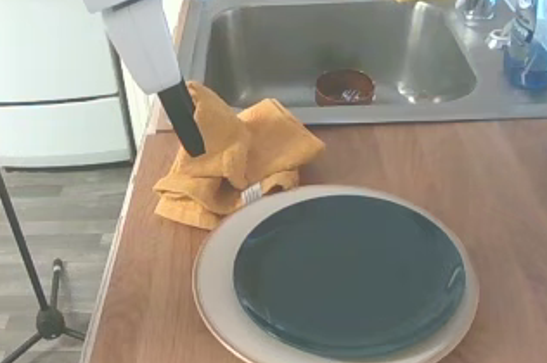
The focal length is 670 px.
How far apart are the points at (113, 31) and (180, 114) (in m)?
0.120
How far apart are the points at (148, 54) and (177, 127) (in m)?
0.107
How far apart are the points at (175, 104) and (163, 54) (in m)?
0.080
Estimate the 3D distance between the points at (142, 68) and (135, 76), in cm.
1.0
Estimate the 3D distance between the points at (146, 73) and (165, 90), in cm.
5.6
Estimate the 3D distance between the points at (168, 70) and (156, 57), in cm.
1.5
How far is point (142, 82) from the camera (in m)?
0.563
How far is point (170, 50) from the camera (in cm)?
55.5
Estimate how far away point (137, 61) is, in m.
0.556
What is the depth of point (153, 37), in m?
0.550
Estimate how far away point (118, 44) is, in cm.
55.1
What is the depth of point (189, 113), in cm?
63.2
